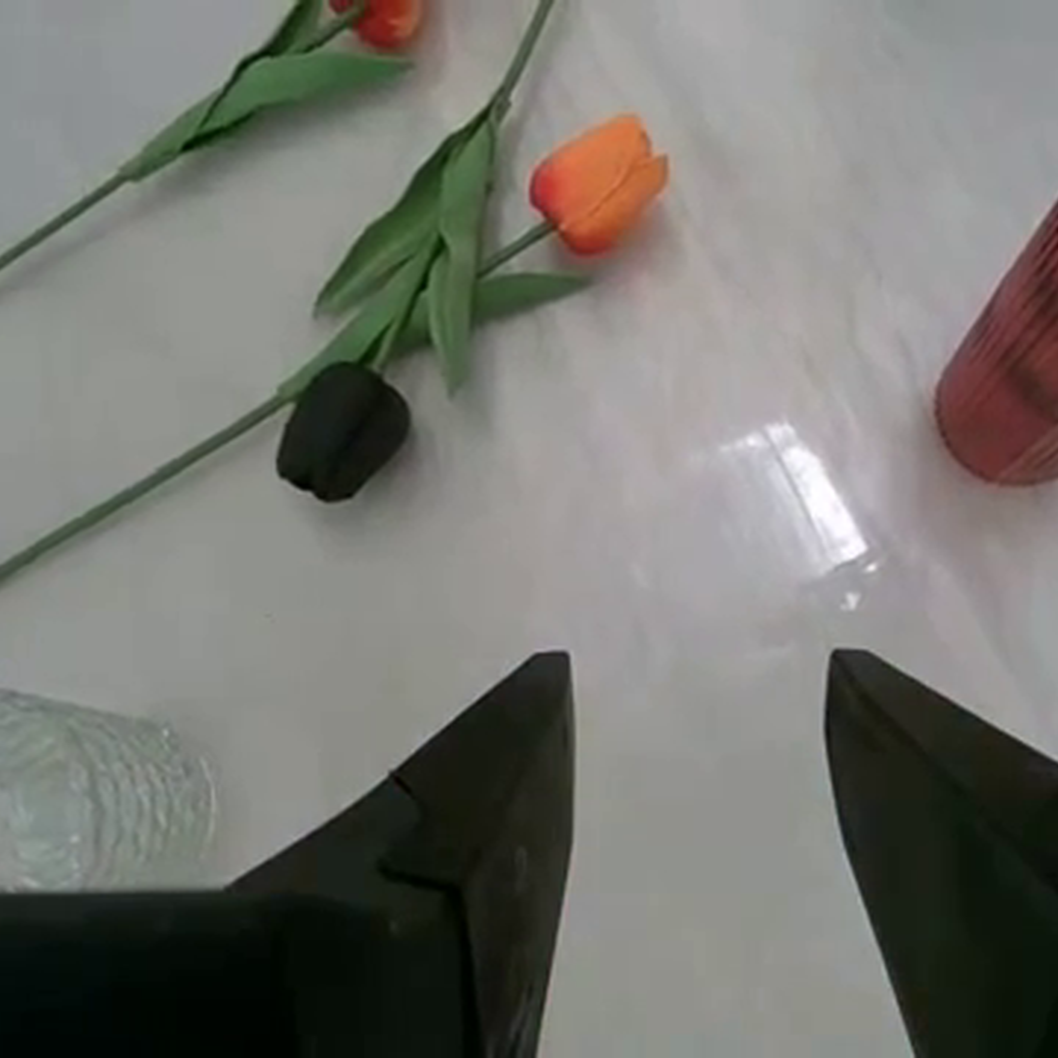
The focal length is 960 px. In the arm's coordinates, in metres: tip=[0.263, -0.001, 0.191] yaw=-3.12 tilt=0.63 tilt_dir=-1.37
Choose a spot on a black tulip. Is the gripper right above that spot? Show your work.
Black tulip: at (348, 427)
Going straight down, the gripper lands at: (727, 754)
Error right in the picture ≈ -0.112 m
Error up in the picture ≈ 0.096 m
Picture right, in the arm's axes = (cos(yaw), sin(yaw)) = (cos(-3.12), sin(-3.12)) = (-1.000, -0.022)
Picture up, in the arm's axes = (-sin(yaw), cos(yaw)) = (0.022, -1.000)
Move = error right · picture right + error up · picture up = -0.112 · (-1.000, -0.022) + 0.096 · (0.022, -1.000) = (0.114, -0.094) m
Goal = tip + move = (0.263, -0.001) + (0.114, -0.094) = (0.377, -0.095) m
Distance to move = √(0.114² + (-0.094)²) = 0.148 m
Lined up (within 0.02 m)? 0.148 ≥ 0.02, so no
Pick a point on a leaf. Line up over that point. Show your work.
Leaf: at (465, 177)
Going straight down, the gripper lands at: (727, 754)
Error right in the picture ≈ -0.082 m
Error up in the picture ≈ 0.190 m
Picture right, in the arm's axes = (cos(yaw), sin(yaw)) = (cos(-3.12), sin(-3.12)) = (-1.000, -0.022)
Picture up, in the arm's axes = (-sin(yaw), cos(yaw)) = (0.022, -1.000)
Move = error right · picture right + error up · picture up = -0.082 · (-1.000, -0.022) + 0.190 · (0.022, -1.000) = (0.086, -0.188) m
Goal = tip + move = (0.263, -0.001) + (0.086, -0.188) = (0.349, -0.189) m
Distance to move = √(0.086² + (-0.188)²) = 0.207 m
Lined up before the move (within 0.02 m)? 0.207 ≥ 0.02, so no
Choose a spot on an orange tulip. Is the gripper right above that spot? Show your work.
Orange tulip: at (603, 177)
Going straight down, the gripper lands at: (727, 754)
Error right in the picture ≈ -0.034 m
Error up in the picture ≈ 0.180 m
Picture right, in the arm's axes = (cos(yaw), sin(yaw)) = (cos(-3.12), sin(-3.12)) = (-1.000, -0.022)
Picture up, in the arm's axes = (-sin(yaw), cos(yaw)) = (0.022, -1.000)
Move = error right · picture right + error up · picture up = -0.034 · (-1.000, -0.022) + 0.180 · (0.022, -1.000) = (0.038, -0.179) m
Goal = tip + move = (0.263, -0.001) + (0.038, -0.179) = (0.301, -0.180) m
Distance to move = √(0.038² + (-0.179)²) = 0.183 m
Lined up (within 0.02 m)? 0.183 ≥ 0.02, so no
